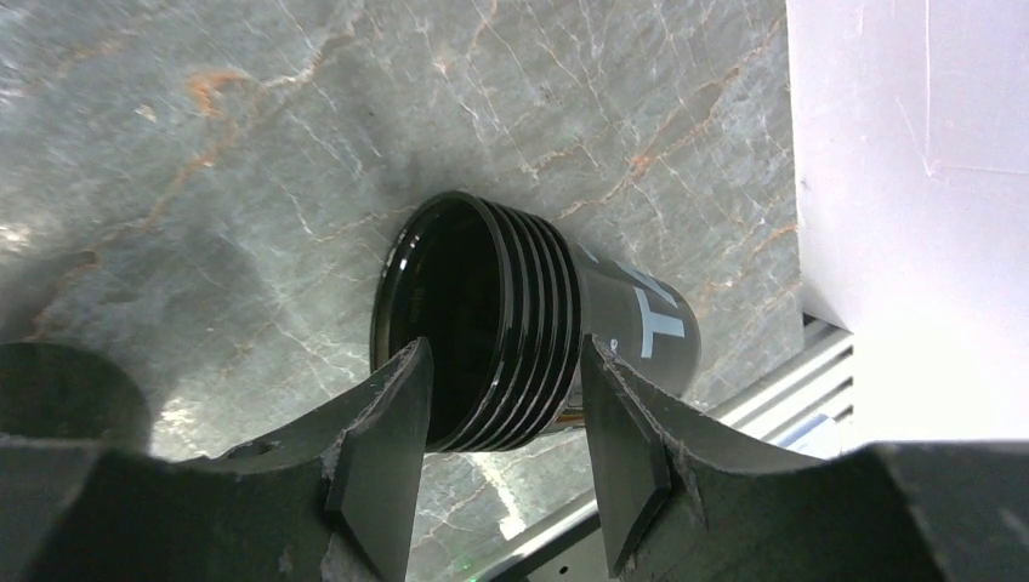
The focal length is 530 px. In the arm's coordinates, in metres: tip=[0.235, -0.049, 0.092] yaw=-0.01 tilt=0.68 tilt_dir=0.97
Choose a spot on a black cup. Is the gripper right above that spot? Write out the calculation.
Black cup: at (462, 306)
Going straight down, the gripper lands at: (431, 277)
Error right in the picture ~ 0.011 m
Error up in the picture ~ -0.013 m
Picture right, in the arm's axes = (cos(yaw), sin(yaw)) = (cos(-0.01), sin(-0.01)) = (1.000, -0.010)
Picture up, in the arm's axes = (-sin(yaw), cos(yaw)) = (0.010, 1.000)
Move = error right * picture right + error up * picture up = 0.011 * (1.000, -0.010) + (-0.013) * (0.010, 1.000) = (0.011, -0.013) m
Target = tip + move = (0.235, -0.049) + (0.011, -0.013) = (0.246, -0.062) m
Distance to move = sqrt(0.011**2 + (-0.013)**2) = 0.017 m
Lined up (within 0.02 m)? 0.017 < 0.02, so yes
